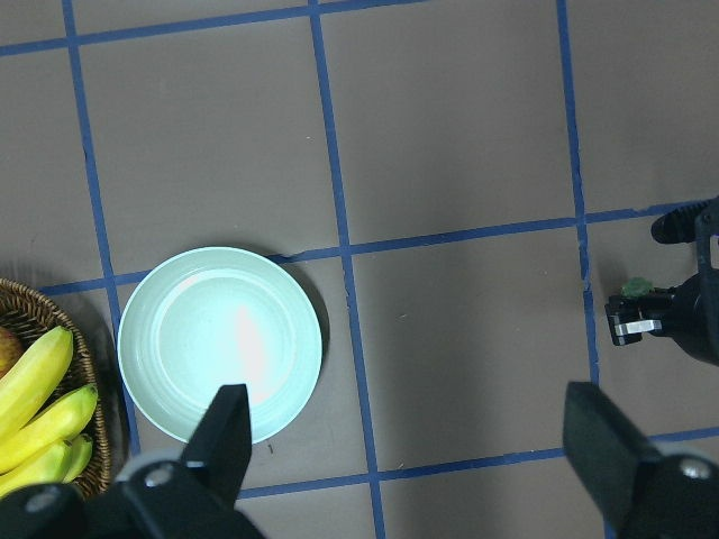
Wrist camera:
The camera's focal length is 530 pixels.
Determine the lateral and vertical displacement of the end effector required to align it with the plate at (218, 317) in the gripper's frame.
left by 16.8 centimeters, down by 8.4 centimeters
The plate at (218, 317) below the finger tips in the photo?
no
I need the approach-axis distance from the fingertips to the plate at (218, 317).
34.7 centimeters
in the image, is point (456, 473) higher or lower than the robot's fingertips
lower
